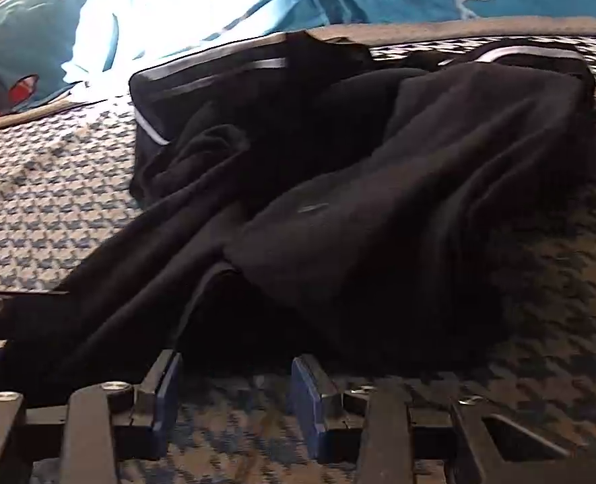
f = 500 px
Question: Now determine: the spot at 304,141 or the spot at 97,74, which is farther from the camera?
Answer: My answer is the spot at 97,74.

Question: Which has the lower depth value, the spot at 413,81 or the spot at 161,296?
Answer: The spot at 161,296 sits closer.

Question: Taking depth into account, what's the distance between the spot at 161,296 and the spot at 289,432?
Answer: I'd say 8.4 centimetres.

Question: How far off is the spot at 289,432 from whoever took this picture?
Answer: I'd say 20.3 centimetres.

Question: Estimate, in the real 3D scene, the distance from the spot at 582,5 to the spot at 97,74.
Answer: Roughly 59.2 centimetres.

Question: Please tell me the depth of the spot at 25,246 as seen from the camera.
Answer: It's 37.3 centimetres away.

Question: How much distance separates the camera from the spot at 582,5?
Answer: Its depth is about 42.3 centimetres.

